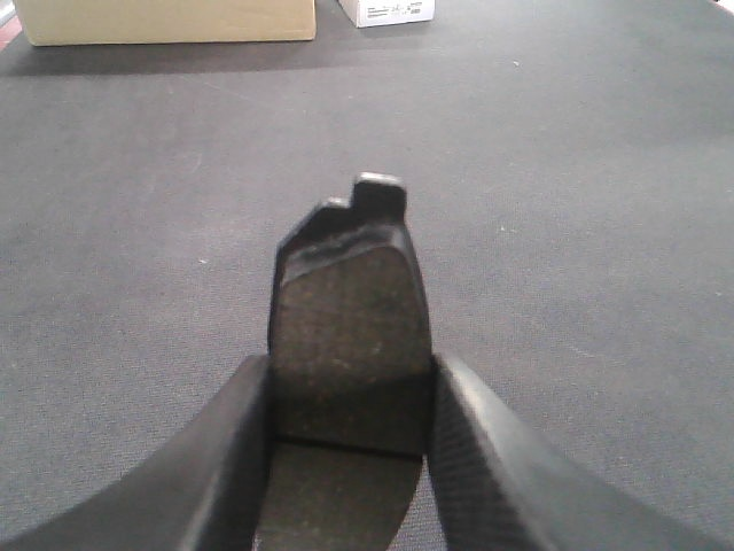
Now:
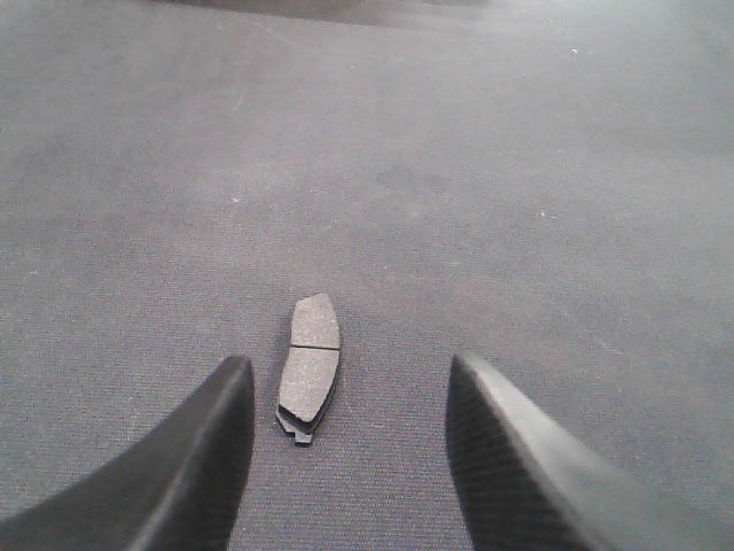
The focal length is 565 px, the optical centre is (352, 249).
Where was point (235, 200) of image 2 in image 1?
[203, 261]
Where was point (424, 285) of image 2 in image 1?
hidden
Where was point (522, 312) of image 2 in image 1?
[493, 330]
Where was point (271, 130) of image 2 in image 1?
[231, 186]
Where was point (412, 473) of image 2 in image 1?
hidden
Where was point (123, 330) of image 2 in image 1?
[105, 410]
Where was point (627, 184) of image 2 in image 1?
[581, 186]
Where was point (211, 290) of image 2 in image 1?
[188, 356]
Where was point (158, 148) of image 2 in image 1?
[123, 221]
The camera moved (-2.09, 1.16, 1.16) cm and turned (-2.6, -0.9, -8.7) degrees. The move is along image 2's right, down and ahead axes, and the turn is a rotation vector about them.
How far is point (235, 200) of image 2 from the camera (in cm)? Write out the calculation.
Match in image 1: (203, 261)
Lens distortion: small
Without the rotation = (203, 261) rotated by (2.6, 0.9, 8.7) degrees = (214, 214)
Shift in x = 214 - 235 = -21 px
Pixels from centre = 214 - 352 = -138 px
Depth = (focal length · move right - pixels from centre · move ahead) / shift = (565 · (-2.09) - (-138) · 1.16) / (-21) = (-1180.85 - (-160.08)) / (-21) = -1020.77 / (-21) = 48.6 cm
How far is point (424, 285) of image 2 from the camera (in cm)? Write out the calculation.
Match in image 1: hidden, so can't triangulate
Estimated depth ≈ 43.6 cm
